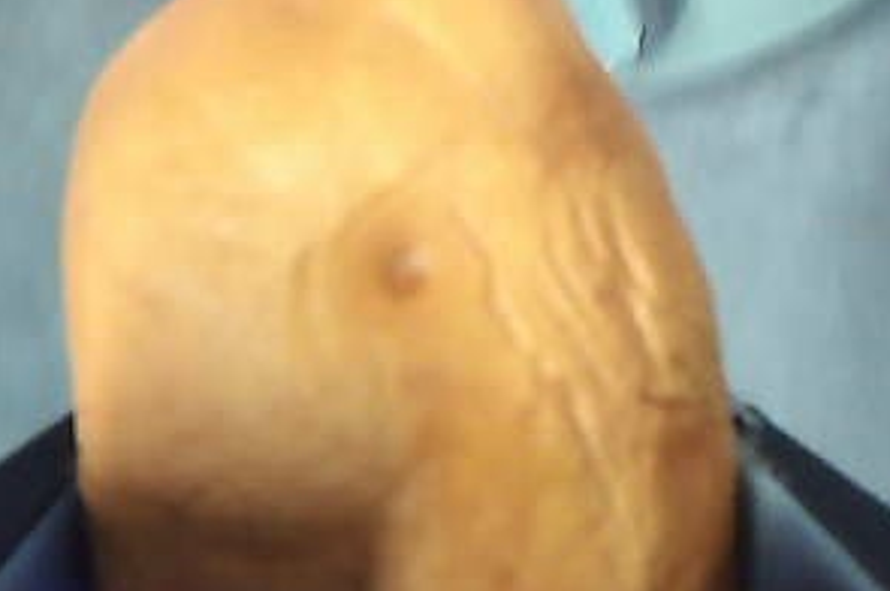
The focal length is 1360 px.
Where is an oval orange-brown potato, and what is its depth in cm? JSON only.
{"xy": [405, 432], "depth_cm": 9.3}
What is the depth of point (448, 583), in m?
0.092
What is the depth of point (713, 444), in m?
0.104
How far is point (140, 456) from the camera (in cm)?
9.8
